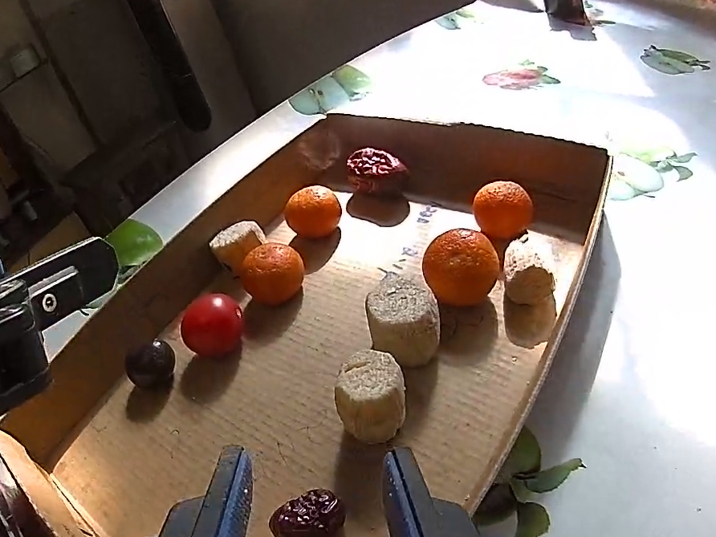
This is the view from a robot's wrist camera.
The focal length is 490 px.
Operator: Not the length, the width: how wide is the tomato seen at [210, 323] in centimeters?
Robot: About 3.1 cm across.
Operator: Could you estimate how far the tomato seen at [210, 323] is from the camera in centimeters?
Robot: Approximately 23.6 cm.
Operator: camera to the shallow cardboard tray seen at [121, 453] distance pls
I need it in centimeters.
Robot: That's 22.6 cm.
